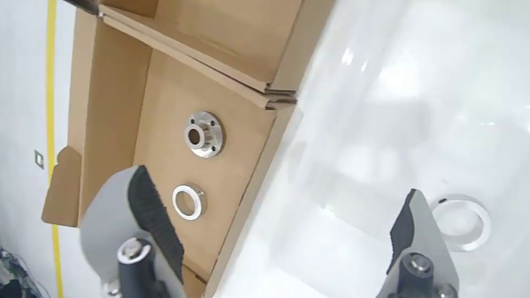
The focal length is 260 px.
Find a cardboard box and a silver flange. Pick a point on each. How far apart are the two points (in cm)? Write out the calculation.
Cardboard box: at (204, 0), depth ≈ 26.8 cm
Silver flange: at (204, 138), depth ≈ 29.1 cm
Difference across the image ≈ 14.6 cm
Depth difference = 29.1 - 26.8 = 2.3 cm
Total distance = √(difference across the image² + depth difference²) = √(14.6² + 2.3²) = 14.8 cm
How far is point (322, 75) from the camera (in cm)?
24.2
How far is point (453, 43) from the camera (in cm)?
19.5
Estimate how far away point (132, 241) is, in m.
0.08
